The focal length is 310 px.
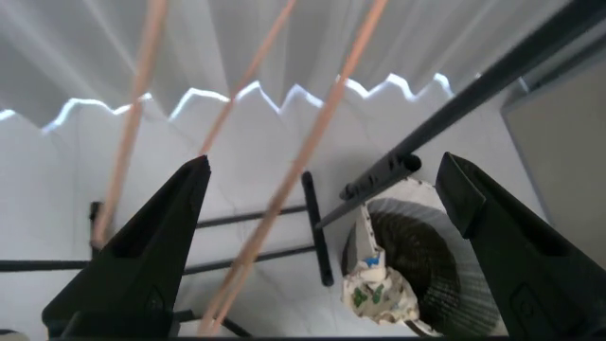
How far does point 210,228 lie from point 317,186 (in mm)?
413

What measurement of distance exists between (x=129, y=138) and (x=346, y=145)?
813 millimetres

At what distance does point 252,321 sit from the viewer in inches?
39.79

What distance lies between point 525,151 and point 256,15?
3.970 ft

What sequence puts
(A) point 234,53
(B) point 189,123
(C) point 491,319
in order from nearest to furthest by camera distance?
(C) point 491,319, (A) point 234,53, (B) point 189,123

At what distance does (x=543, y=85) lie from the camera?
1.226 meters

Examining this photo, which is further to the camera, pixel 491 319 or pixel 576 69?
pixel 576 69

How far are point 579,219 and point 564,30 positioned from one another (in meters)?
1.300

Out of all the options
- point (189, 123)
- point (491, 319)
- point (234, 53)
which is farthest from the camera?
point (189, 123)

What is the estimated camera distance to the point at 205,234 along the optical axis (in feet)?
3.499

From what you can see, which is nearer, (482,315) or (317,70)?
(482,315)

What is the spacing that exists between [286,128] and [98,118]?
69.1cm

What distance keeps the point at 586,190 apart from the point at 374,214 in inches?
31.52

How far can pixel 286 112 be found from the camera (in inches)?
48.41

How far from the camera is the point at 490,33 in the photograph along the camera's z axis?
1.016m

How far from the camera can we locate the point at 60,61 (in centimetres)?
88.9

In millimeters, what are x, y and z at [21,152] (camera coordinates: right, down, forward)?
(-960, -60, 1064)

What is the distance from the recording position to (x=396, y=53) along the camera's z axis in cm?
108.4

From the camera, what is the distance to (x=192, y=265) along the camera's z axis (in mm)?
1033

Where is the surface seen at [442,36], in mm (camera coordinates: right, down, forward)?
(484, -448, 1023)

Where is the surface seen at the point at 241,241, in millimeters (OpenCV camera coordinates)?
(-195, 246, 1074)

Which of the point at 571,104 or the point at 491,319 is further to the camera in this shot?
the point at 571,104

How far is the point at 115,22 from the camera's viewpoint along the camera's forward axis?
77.1cm
